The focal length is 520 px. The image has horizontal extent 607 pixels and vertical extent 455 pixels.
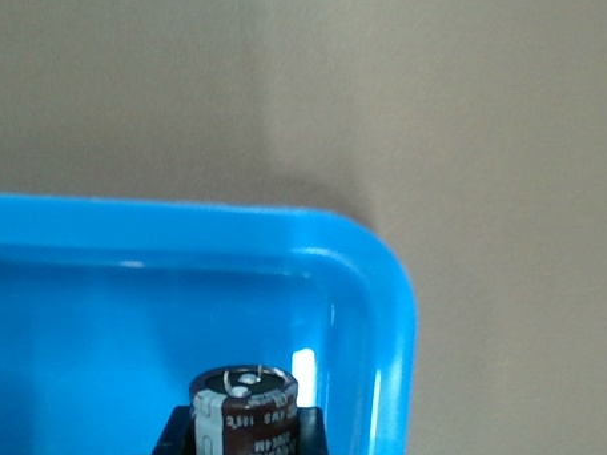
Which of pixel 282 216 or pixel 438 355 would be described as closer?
pixel 282 216

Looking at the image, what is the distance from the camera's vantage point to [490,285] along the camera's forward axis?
196 mm

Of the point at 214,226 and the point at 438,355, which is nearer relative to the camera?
the point at 214,226

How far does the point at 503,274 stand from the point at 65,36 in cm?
17.6

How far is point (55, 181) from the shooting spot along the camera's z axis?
17.3 cm

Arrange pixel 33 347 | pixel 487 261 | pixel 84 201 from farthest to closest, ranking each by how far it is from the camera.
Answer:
pixel 487 261, pixel 33 347, pixel 84 201

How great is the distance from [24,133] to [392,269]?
129 millimetres

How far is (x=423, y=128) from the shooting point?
187 mm

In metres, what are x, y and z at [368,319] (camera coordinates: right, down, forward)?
(0.020, 0.029, 0.163)

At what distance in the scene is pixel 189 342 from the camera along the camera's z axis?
0.181 meters

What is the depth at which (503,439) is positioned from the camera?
0.666ft

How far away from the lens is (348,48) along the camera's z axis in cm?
18.2

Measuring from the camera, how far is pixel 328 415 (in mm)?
187

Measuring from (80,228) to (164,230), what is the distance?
0.077 ft

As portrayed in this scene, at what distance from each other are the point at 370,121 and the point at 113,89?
8.8 cm

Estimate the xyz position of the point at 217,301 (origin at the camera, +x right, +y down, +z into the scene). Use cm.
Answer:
(-3.1, 2.6, 18.1)

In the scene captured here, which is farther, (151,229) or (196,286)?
(196,286)

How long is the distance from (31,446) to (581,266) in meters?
0.216

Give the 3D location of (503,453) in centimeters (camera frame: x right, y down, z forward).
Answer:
(8.0, 9.0, 20.4)

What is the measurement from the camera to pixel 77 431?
0.589ft

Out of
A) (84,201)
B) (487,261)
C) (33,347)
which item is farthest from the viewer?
(487,261)

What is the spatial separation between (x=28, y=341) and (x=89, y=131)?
0.077 metres

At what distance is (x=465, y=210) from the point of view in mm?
192
